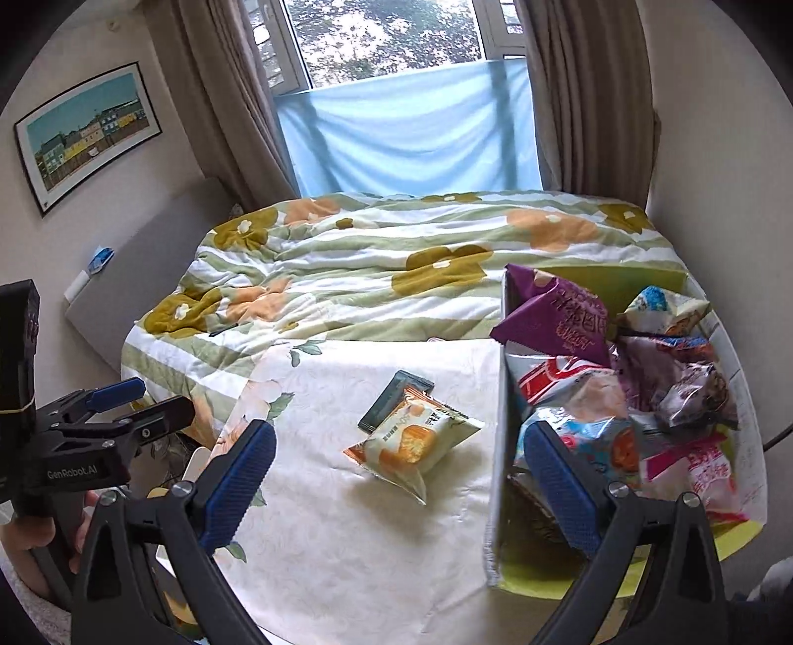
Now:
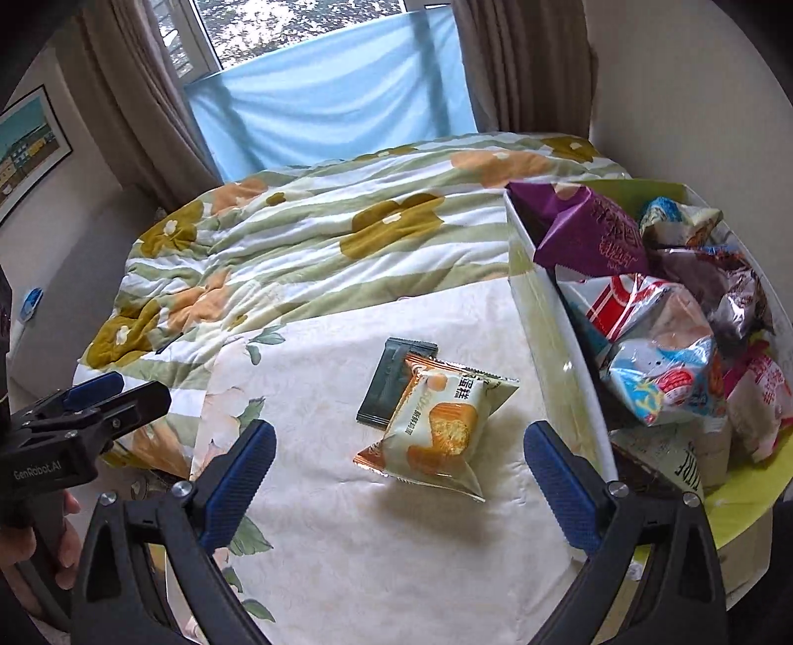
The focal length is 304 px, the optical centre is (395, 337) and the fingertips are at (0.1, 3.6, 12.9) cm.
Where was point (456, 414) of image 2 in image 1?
[421, 435]
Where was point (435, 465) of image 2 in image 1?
[395, 466]
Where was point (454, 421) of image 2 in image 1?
[418, 440]
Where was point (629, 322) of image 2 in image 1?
[548, 393]
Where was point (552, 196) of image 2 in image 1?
[532, 281]
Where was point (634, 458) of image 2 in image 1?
[535, 500]
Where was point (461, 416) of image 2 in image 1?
[424, 437]
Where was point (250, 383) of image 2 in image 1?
[286, 379]
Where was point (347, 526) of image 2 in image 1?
[325, 501]
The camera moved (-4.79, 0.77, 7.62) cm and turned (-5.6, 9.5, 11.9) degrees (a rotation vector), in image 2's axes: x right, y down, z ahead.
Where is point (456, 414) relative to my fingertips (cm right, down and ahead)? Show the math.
In image 1: (421, 435)
Lens distortion: small
Without the rotation = (421, 435) rotated by (5.6, -9.5, -11.9) degrees = (387, 401)
Parallax in x = 387 − 456 = -69 px
Pixels from centre = 387 − 395 = -8 px
Depth = (focal length × move right − pixels from centre × move ahead) / parallax = (304 × (-4.79) − (-8) × 7.62) / (-69) = (-1456.16 − (-60.96)) / (-69) = -1395.2 / (-69) = 20.2 cm
Right of the camera ≈ 4.2 cm
Down from the camera ≈ 5.3 cm
Offset = (right, down, depth) − fingertips = (4.2, 5.3, 20.2) − (0.1, 3.6, 12.9) = (4.1, 1.7, 7.3) cm
Is that point where the fingertips would close? no
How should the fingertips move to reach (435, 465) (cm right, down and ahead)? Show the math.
In image 1: (395, 466)
Lens distortion: small
Without the rotation = (395, 466) rotated by (5.6, -9.5, -11.9) degrees = (368, 436)
Parallax in x = 368 − 435 = -67 px
Pixels from centre = 368 − 395 = -27 px
Depth = (focal length × move right − pixels from centre × move ahead) / parallax = (304 × (-4.79) − (-27) × 7.62) / (-67) = (-1456.16 − (-205.74)) / (-67) = -1250.42 / (-67) = 18.7 cm
Right of the camera ≈ 2.7 cm
Down from the camera ≈ 8.4 cm
Offset = (right, down, depth) − fingertips = (2.7, 8.4, 18.7) − (0.1, 3.6, 12.9) = (2.6, 4.8, 5.8) cm
Is that point where the fingertips would close? no
